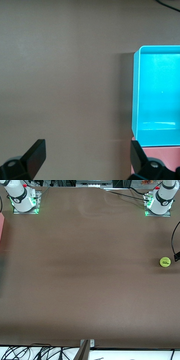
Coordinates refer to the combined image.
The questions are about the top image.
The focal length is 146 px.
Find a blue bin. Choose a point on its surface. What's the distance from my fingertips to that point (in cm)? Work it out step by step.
Where the fingertips would meet: pixel (89, 143), depth ~ 16.4 cm
Blue bin: pixel (135, 93), depth ~ 48.6 cm
Ahead = object depth - fingertip depth = 48.6 - 16.4 = 32.2 cm
Right of the fingertips ~ 13.4 cm
Down from the fingertips ~ -4.8 cm
Distance = sqrt(ahead**2 + right**2 + down**2) = sqrt(32.2**2 + 13.4**2 + (-4.8)**2) = 35.2 cm
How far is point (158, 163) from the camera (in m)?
0.106
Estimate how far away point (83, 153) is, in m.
0.583
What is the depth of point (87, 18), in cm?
49.2
